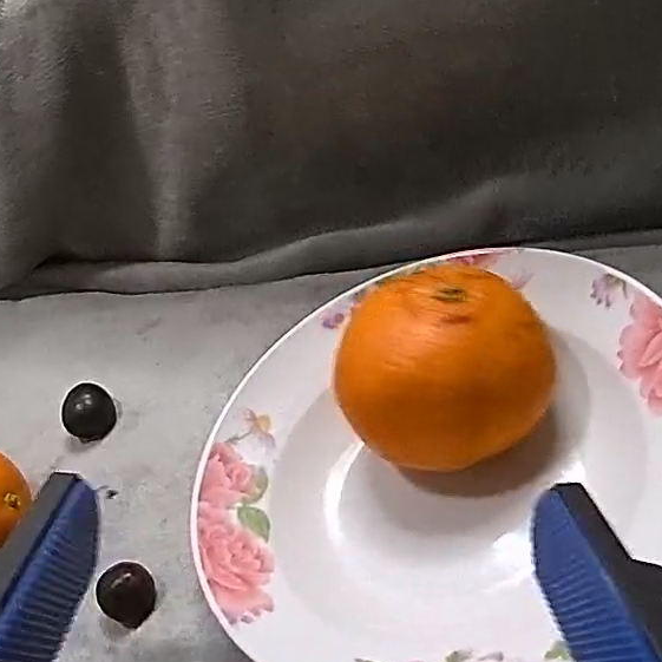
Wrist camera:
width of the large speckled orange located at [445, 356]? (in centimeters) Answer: 7.1 centimeters.
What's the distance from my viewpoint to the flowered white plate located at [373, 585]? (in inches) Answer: 8.9 inches.
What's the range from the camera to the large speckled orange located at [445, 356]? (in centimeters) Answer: 21.7 centimeters.
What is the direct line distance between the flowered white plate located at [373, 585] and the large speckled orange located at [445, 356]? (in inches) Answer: 3.1 inches.
